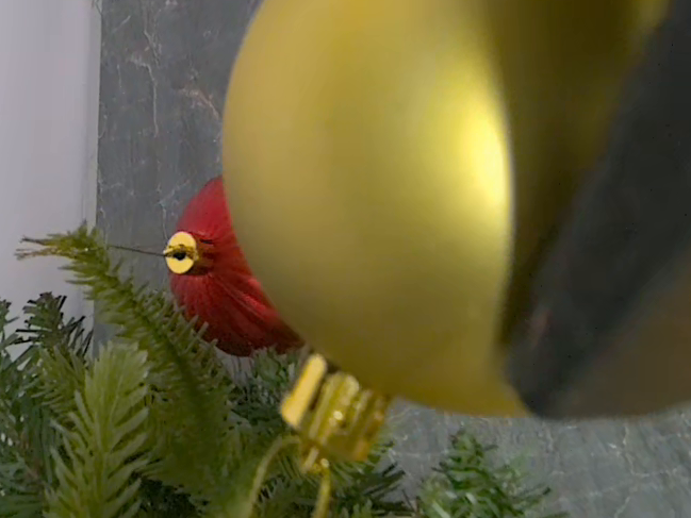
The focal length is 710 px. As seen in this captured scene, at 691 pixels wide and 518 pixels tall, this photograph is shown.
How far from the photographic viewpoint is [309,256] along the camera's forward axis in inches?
2.90

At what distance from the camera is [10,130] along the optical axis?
0.546 m

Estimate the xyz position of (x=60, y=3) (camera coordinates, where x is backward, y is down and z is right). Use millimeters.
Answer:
(-596, -215, -253)

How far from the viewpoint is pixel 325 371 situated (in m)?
0.087

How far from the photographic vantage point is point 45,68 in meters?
0.579

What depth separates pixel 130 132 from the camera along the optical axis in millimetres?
561

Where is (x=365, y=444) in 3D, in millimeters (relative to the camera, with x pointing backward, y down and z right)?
(-90, 21, 1)

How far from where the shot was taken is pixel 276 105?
7.2 centimetres

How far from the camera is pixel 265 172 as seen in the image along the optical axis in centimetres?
7.5

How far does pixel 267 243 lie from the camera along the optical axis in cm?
7.7
